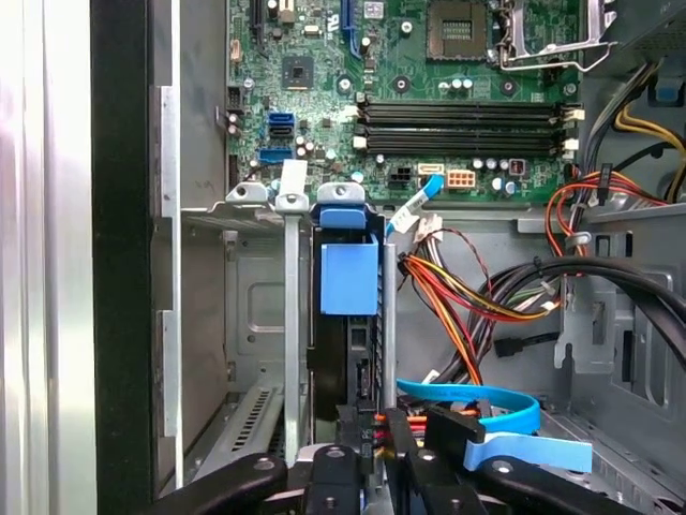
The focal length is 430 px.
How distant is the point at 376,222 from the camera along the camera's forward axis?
0.166 metres

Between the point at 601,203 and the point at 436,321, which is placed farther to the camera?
the point at 436,321

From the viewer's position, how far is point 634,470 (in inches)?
8.69

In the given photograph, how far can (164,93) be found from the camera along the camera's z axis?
0.472 ft

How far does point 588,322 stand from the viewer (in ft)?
0.855

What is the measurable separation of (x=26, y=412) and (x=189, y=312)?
0.199m

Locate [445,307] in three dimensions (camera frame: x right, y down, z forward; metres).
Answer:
(0.061, 0.026, 0.253)

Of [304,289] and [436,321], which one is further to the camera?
[436,321]

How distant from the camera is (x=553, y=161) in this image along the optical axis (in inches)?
11.83

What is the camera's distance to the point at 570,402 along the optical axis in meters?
0.309

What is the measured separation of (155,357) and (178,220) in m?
0.048

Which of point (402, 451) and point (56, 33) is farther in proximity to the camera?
point (56, 33)

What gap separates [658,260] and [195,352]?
0.256m

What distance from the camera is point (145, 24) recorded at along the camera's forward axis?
137 millimetres

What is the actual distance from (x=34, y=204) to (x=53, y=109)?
0.071 meters

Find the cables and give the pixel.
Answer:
[472, 306]

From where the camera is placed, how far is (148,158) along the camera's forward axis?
13.9cm

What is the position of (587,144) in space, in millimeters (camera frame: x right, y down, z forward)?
(172, -83, 294)
